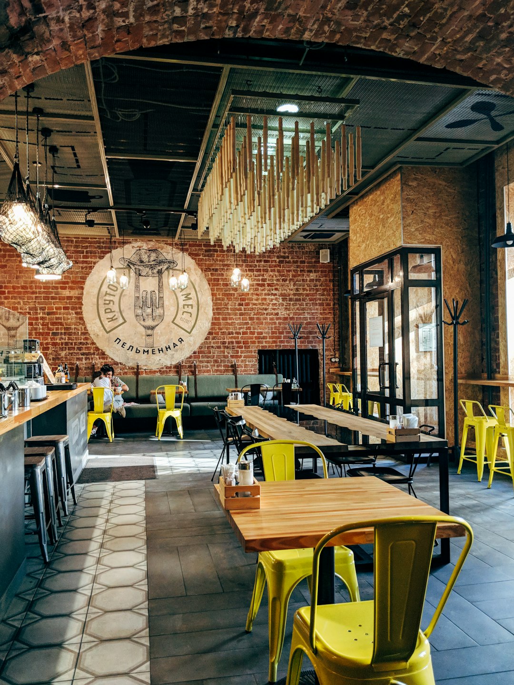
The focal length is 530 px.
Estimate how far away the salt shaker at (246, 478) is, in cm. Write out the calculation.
Opposite edges: (245, 460), (245, 497)
Physical size: about 16.8 cm
Apparent size = 497 - 460 = 37 px
Distance from the camera = focal length * physical size / apparent size = 530 * 16.8 / 37 = 240.6 cm
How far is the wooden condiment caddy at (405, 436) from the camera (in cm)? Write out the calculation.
Opposite edges: (386, 435), (419, 435)
Physical size: about 24.3 cm
Apparent size = 419 - 386 = 33 px
Distance from the camera = focal length * physical size / apparent size = 530 * 24.3 / 33 = 390.3 cm
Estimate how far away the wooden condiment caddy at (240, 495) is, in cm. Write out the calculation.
Opposite edges: (214, 485), (260, 485)
Physical size: about 20.4 cm
Apparent size = 260 - 214 = 46 px
Distance from the camera = focal length * physical size / apparent size = 530 * 20.4 / 46 = 235.0 cm
